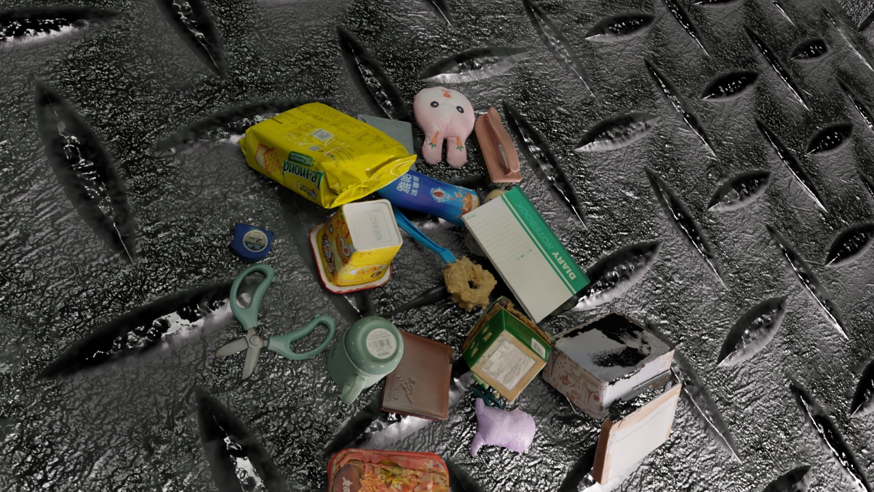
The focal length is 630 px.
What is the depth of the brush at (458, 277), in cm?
100.7
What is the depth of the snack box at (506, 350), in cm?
92.7
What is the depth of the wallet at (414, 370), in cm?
92.3
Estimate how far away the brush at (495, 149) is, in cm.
115.2
